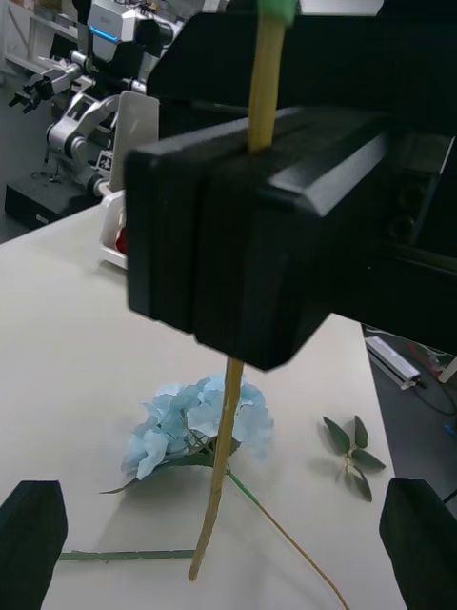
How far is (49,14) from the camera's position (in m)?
5.019

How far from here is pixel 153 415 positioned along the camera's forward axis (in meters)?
0.391

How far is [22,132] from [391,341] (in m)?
3.789

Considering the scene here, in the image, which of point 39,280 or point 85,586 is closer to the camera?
point 85,586

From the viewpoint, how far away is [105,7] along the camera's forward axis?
1.789 metres

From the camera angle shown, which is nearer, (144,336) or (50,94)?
(144,336)

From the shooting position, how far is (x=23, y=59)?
5162 millimetres

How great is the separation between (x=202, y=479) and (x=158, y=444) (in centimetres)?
8.7

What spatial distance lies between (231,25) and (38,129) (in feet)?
14.694

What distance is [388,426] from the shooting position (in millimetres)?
1997

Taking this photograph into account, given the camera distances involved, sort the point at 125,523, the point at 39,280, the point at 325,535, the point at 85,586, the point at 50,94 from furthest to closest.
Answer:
the point at 50,94, the point at 39,280, the point at 325,535, the point at 125,523, the point at 85,586

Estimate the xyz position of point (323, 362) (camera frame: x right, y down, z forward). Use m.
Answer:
(0.187, 0.111, 0.722)

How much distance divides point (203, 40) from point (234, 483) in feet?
1.427

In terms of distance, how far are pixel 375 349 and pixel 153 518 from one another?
2.368 m

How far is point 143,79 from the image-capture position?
198.1 cm

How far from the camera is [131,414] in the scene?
456 millimetres

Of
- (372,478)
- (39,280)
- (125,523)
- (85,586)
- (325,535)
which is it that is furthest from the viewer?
(39,280)

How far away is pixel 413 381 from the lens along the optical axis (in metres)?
2.413

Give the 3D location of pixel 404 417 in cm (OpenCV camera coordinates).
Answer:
(101.0, 64.1, 210.7)

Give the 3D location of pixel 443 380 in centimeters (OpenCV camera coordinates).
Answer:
(156.5, 54.6, 267.5)

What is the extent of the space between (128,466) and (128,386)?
0.124m

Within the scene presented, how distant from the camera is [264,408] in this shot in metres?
0.403
